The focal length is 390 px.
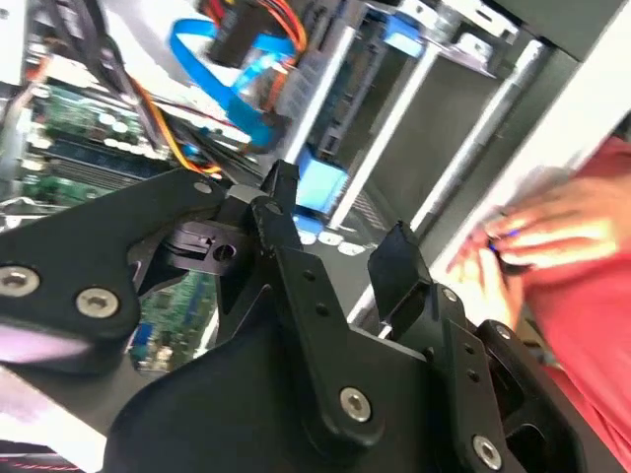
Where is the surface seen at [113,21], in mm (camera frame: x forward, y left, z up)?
(274, 141, 151)

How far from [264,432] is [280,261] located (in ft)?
0.118

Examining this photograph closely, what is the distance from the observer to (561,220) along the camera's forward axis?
41.7 centimetres

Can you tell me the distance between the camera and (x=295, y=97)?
223mm

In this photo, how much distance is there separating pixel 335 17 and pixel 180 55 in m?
0.087

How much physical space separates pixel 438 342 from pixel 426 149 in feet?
0.627

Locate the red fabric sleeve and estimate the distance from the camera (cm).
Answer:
[592, 334], 61.1 cm

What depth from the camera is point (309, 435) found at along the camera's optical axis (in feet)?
0.201

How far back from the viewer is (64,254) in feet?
0.218

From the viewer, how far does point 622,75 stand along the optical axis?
40.5 centimetres

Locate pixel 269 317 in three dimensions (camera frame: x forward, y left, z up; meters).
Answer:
(0.083, 0.009, -0.018)

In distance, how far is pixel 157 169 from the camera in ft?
1.030

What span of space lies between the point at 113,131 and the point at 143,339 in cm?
22.7

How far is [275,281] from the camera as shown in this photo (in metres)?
0.085

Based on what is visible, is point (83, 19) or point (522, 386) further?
point (83, 19)

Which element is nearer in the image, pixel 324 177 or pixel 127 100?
pixel 324 177

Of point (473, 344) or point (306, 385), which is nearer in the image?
point (306, 385)

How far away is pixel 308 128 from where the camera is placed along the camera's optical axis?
0.198m
